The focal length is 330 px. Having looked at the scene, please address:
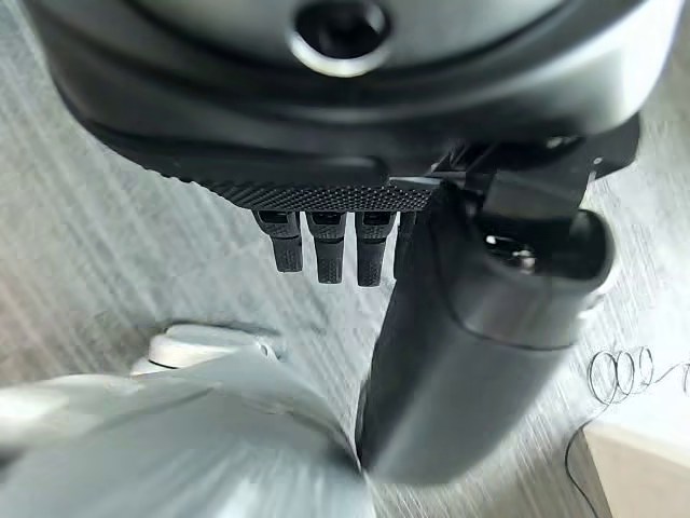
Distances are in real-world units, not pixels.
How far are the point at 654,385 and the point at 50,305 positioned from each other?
64.07 inches

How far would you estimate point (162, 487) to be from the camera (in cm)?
13.1

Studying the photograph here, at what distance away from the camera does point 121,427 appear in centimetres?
15.9

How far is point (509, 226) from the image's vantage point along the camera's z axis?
64 millimetres

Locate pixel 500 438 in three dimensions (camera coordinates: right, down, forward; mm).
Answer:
(37, 44, 86)

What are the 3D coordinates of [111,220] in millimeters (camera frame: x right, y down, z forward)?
(-375, -78, 498)

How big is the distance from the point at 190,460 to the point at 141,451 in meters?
0.022

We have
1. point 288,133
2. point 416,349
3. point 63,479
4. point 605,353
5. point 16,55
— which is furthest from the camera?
point 605,353

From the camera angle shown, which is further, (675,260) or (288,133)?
(675,260)

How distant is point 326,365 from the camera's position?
63.5 centimetres

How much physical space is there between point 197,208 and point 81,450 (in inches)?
18.26

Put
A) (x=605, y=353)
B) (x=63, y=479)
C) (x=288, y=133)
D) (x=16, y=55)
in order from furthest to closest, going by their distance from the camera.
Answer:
(x=605, y=353), (x=16, y=55), (x=63, y=479), (x=288, y=133)

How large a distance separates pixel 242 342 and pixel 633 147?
569 millimetres

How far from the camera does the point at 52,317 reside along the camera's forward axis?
0.471 m

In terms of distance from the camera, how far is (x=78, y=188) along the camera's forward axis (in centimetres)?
48.2

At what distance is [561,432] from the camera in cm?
90.6

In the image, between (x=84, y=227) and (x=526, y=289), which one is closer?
(x=526, y=289)

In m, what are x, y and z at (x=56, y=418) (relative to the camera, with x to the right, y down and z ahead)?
(-0.144, 0.069, 0.155)

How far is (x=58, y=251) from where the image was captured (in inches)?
18.63

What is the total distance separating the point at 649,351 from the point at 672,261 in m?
0.334

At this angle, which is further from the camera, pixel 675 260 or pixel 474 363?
pixel 675 260

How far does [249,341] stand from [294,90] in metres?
0.561

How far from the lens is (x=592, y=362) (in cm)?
96.2
